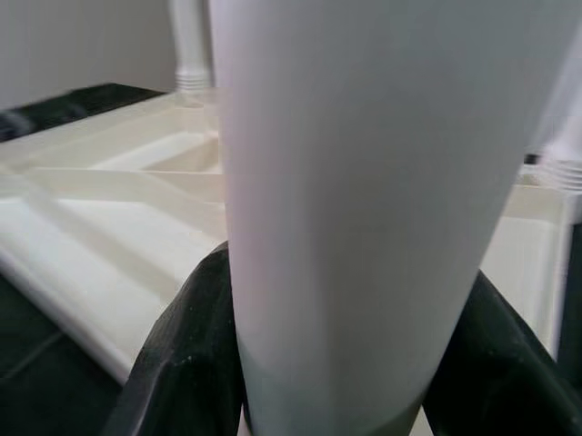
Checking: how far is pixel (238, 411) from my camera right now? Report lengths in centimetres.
6.3 centimeters
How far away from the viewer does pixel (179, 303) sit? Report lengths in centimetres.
6.5 centimeters
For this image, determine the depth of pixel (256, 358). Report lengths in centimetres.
5.9 centimeters
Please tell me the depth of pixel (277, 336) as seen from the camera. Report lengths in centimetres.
5.4 centimeters
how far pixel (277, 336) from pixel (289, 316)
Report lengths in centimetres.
0.4 centimeters
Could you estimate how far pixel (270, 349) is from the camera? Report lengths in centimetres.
5.6 centimeters
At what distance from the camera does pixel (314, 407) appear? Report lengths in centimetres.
5.8 centimeters
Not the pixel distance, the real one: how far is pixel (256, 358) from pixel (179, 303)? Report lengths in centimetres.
1.7 centimeters
